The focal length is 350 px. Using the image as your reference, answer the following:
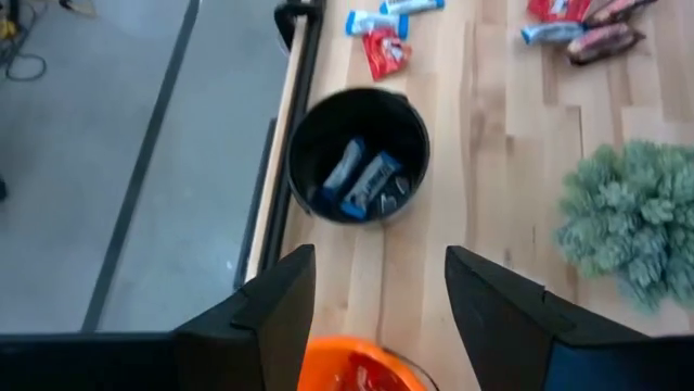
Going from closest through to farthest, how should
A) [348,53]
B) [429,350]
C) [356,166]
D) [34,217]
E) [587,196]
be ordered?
[587,196] < [429,350] < [356,166] < [348,53] < [34,217]

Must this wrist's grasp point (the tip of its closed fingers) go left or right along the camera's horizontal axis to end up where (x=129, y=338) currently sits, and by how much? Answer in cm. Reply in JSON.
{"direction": "left", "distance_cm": 3.2}

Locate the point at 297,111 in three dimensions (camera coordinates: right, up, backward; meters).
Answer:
(-0.075, 0.125, -0.501)

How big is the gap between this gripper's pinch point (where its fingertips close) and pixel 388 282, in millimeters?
325

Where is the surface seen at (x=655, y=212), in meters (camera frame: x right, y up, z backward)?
(0.238, -0.010, -0.270)

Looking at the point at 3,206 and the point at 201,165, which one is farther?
the point at 3,206

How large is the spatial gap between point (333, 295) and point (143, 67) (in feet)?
6.21

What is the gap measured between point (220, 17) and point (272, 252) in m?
1.75

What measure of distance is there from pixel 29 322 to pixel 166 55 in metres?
1.37

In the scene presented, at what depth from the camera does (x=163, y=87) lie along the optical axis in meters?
1.73

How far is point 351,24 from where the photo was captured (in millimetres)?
527

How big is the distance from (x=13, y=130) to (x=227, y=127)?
1.28 meters

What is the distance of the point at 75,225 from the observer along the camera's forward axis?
1.60 metres

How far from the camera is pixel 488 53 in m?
0.48

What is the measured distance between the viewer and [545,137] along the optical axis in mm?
434

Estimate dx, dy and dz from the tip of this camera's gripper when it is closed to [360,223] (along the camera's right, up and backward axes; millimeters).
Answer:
(0, -4, -227)

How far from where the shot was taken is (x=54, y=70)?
1931 mm

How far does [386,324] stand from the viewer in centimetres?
41.0

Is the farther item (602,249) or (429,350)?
(429,350)

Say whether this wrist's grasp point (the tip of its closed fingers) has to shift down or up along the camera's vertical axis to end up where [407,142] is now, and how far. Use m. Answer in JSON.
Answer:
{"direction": "up", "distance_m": 0.083}

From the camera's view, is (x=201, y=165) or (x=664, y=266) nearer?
(x=664, y=266)

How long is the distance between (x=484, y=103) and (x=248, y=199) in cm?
115.1

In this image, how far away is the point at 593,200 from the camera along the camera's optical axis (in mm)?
309

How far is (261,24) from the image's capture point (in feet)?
5.61

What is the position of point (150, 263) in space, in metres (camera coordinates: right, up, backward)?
(-0.835, -0.269, -1.458)

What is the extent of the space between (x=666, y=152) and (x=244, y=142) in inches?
56.99

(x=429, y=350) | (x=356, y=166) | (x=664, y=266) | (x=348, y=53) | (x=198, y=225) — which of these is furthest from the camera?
(x=198, y=225)
